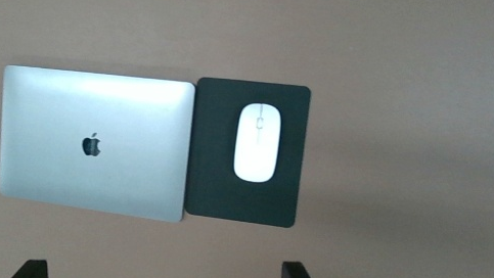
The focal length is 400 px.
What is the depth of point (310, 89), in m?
0.565
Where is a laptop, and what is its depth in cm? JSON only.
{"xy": [91, 140], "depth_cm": 60.9}
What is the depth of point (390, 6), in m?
0.539
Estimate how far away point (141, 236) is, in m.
0.622
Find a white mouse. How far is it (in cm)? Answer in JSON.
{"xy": [260, 120], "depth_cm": 55.9}
